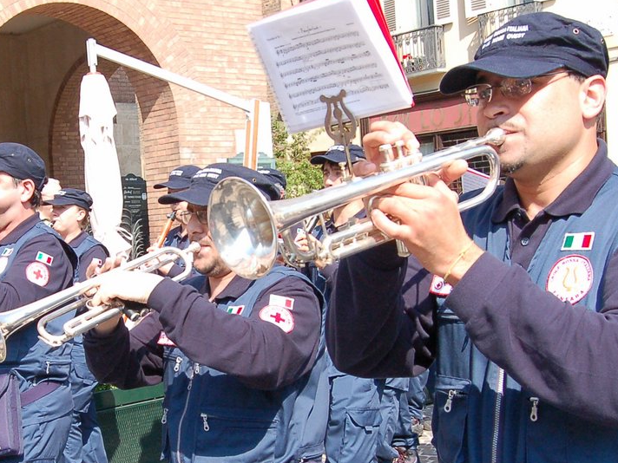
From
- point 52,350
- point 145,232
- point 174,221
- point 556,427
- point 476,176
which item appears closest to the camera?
point 556,427

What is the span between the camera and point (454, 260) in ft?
6.65

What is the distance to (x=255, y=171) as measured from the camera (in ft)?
11.9

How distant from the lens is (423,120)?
24.9m

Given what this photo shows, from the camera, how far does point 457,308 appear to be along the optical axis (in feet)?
6.59

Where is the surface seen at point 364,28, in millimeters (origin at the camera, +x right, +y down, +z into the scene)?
(128, -483, 2394)

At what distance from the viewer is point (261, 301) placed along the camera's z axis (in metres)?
3.38

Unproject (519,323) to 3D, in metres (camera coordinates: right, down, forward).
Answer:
(0.41, 0.19, 2.00)

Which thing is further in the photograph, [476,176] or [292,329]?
[292,329]

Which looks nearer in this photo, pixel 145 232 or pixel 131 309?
pixel 131 309

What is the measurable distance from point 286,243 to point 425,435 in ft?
22.4

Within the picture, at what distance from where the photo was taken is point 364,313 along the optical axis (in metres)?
2.51

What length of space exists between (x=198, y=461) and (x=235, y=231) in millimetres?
980

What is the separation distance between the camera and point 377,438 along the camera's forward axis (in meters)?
5.52

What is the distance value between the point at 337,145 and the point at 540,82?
2.13 feet

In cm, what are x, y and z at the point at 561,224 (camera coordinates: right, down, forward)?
(60, -1, 244)

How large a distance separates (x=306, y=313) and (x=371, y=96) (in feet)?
3.72

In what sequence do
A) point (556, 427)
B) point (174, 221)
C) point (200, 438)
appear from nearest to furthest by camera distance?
point (556, 427), point (200, 438), point (174, 221)

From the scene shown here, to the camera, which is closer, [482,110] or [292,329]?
[482,110]

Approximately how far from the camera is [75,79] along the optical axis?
55.9ft

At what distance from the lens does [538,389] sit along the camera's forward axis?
2020 mm

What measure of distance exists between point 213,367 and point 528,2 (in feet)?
70.8

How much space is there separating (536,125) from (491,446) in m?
0.76
